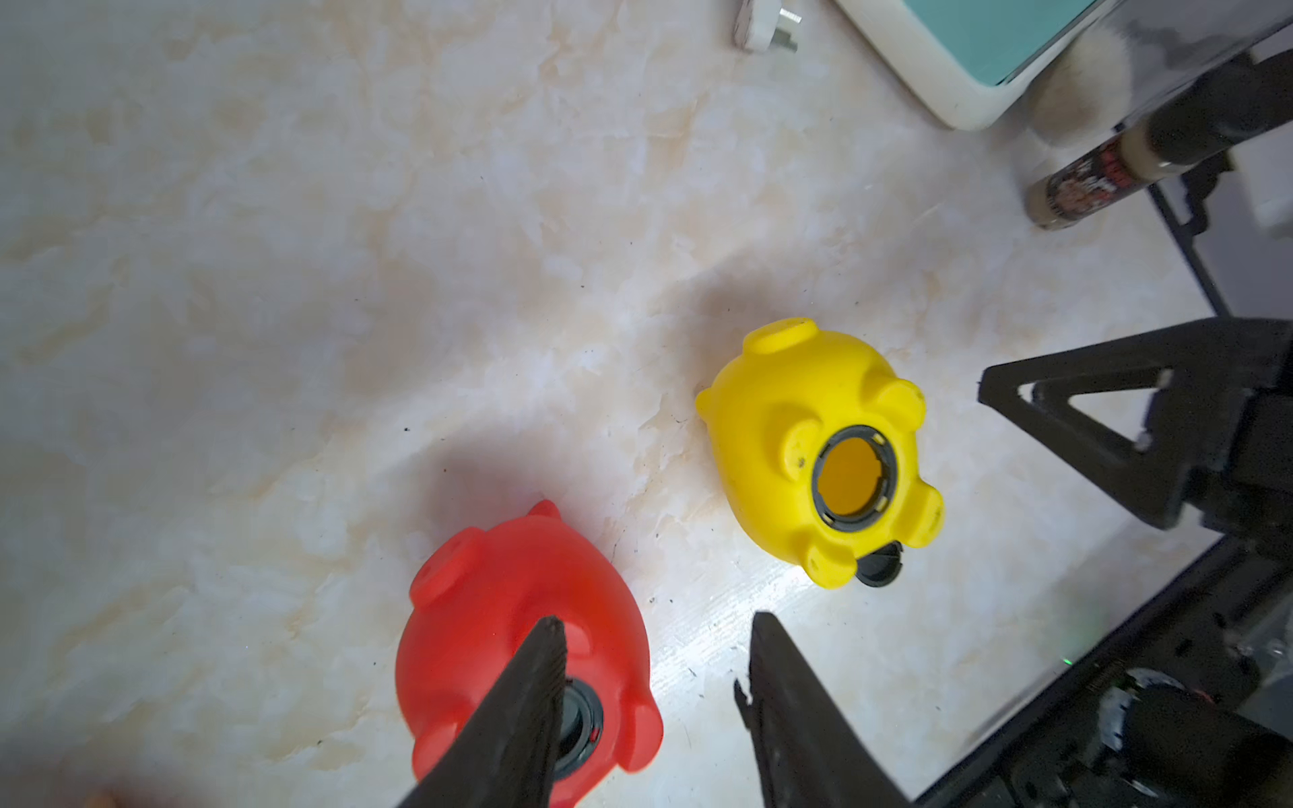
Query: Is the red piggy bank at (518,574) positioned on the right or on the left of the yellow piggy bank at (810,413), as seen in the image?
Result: left
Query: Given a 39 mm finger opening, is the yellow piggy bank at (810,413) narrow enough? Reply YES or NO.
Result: NO
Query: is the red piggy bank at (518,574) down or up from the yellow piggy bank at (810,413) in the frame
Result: down
